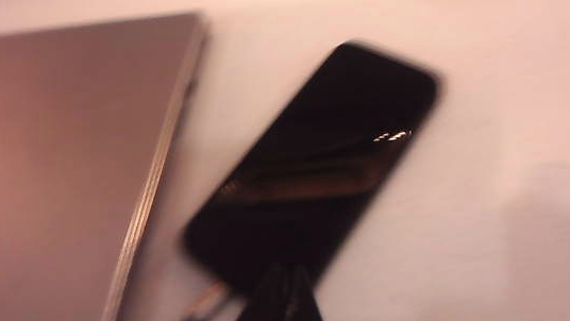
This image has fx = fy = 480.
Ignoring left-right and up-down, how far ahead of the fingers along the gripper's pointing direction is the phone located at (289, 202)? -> About 13.1 cm.
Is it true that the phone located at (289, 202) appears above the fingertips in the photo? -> Yes.
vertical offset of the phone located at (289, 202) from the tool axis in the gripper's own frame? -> Down by 10.2 cm.
